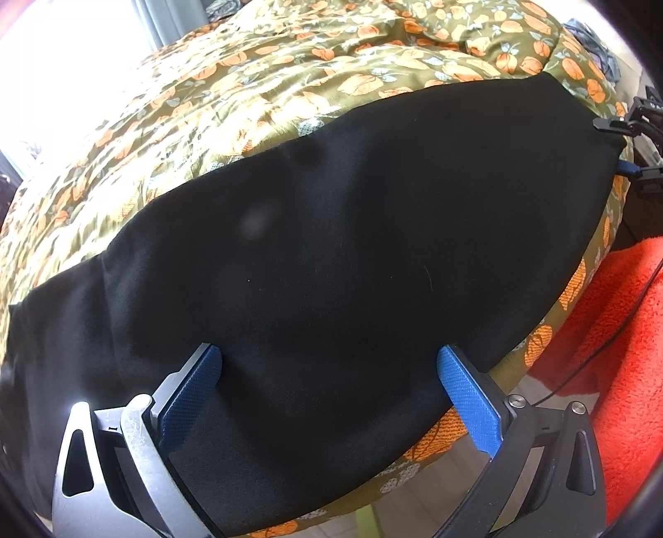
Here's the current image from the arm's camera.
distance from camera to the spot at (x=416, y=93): 15 centimetres
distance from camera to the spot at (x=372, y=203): 12 centimetres
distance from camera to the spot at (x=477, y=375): 8 centimetres
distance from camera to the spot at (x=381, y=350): 10 centimetres
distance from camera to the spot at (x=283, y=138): 15 centimetres
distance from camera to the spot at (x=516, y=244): 10 centimetres
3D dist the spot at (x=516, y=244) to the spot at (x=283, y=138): 16 centimetres
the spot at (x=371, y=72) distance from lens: 18 centimetres
